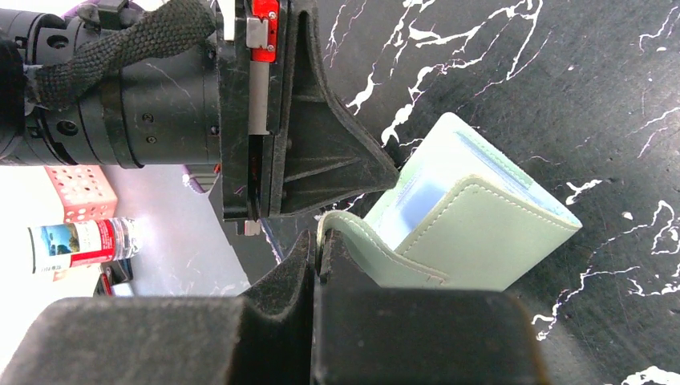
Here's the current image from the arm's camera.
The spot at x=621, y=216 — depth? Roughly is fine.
approximately 14cm
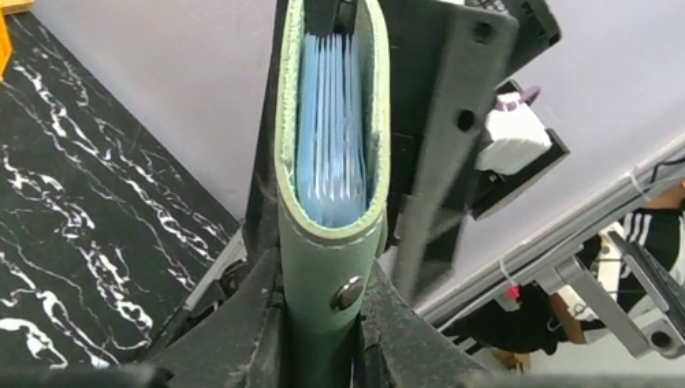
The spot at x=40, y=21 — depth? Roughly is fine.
approximately 79cm
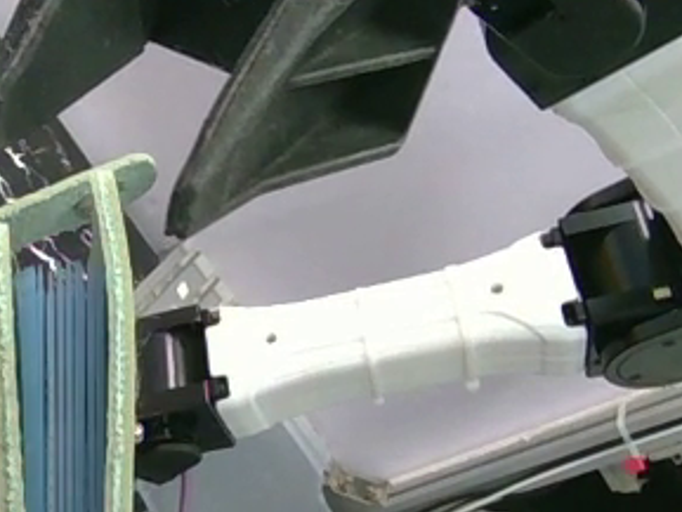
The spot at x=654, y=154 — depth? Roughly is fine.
approximately 45cm
